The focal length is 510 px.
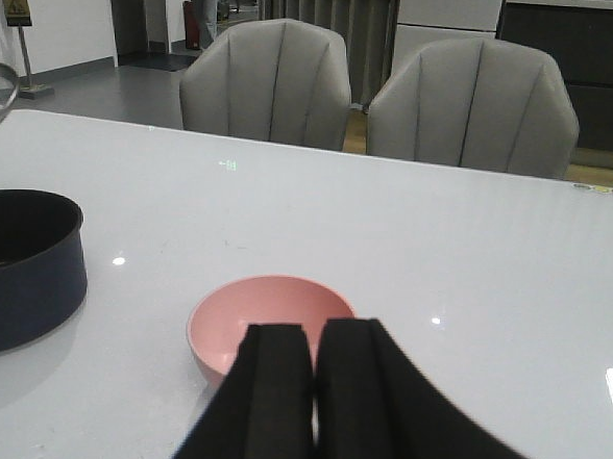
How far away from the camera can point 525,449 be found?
0.383 metres

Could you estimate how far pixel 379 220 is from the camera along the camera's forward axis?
2.288 feet

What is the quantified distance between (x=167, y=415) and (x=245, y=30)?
121.7 centimetres

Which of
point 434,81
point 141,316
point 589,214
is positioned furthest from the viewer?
point 434,81

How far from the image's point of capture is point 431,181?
32.57 inches

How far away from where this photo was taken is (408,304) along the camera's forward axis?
1.747ft

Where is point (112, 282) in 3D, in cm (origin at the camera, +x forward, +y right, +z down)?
(53.7, -20.3, 5.5)

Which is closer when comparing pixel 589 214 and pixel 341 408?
pixel 341 408

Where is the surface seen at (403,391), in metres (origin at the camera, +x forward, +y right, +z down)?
(0.084, 0.016, 0.026)

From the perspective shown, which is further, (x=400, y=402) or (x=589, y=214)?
(x=589, y=214)

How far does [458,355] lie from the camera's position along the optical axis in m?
0.467

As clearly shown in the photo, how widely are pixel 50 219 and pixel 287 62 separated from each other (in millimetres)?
986

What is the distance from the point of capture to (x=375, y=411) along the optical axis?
0.085 m

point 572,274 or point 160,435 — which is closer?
point 160,435

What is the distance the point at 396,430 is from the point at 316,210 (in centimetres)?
63.8

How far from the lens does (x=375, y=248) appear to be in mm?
631

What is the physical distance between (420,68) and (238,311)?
1.009m

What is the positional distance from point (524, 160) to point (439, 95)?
258mm

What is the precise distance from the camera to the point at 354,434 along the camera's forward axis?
3.17 inches

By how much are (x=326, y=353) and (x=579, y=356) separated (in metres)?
0.457

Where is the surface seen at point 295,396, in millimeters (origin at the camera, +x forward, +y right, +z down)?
(85, -2, 27)

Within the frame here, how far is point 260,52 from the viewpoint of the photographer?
140.3 centimetres

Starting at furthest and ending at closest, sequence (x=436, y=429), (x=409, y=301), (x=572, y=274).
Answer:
1. (x=572, y=274)
2. (x=409, y=301)
3. (x=436, y=429)
